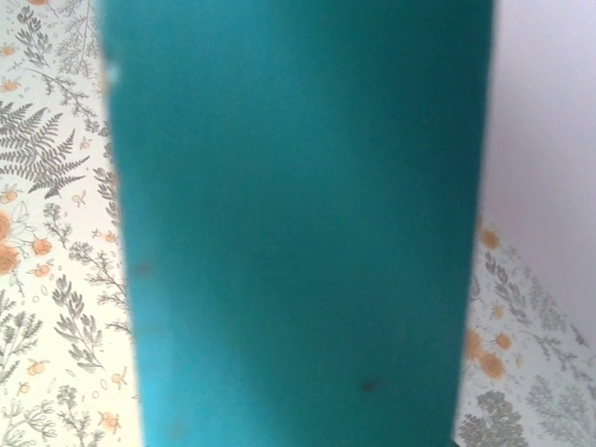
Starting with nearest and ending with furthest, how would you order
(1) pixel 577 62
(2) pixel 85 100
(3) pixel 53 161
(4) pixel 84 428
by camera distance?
(4) pixel 84 428 < (1) pixel 577 62 < (3) pixel 53 161 < (2) pixel 85 100

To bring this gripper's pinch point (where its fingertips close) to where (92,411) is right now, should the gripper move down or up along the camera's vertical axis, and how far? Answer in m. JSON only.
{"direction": "down", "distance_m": 0.146}

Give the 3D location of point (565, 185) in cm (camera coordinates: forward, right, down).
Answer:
(48.8, 32.0, -4.5)

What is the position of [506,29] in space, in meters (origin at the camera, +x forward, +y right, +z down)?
(0.468, 0.239, -0.224)

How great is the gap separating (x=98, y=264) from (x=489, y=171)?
51.9cm

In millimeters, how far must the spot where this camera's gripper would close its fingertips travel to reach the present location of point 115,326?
373

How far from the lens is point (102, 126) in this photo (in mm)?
495

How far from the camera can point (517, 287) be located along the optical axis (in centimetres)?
55.8

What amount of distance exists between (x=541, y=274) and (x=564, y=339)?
0.090m

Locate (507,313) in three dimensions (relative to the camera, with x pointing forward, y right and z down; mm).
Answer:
(538, 278, 119)

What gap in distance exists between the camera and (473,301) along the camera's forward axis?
0.531 meters

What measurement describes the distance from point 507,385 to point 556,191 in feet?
0.805

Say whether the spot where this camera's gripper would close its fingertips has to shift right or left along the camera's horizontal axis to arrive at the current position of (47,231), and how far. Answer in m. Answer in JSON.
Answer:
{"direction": "left", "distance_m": 0.275}

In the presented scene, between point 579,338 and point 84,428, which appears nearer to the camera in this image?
point 84,428

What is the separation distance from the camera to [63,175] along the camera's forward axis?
457 millimetres

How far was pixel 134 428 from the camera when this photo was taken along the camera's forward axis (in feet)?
1.233

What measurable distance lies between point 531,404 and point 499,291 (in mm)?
142

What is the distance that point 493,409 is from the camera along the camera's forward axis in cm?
47.9

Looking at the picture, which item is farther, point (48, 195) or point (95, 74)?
point (95, 74)

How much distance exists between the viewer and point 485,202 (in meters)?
0.594

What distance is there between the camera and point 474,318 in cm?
52.2

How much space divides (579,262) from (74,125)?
2.157 feet

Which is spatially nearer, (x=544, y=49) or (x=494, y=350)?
(x=544, y=49)

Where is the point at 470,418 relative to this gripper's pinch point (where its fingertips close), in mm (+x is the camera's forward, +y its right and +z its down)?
(372, 202, 192)

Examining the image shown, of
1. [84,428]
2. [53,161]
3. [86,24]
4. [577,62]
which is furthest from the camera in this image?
[86,24]

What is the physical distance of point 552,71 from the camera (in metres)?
0.446

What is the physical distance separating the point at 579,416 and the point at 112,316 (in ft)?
1.875
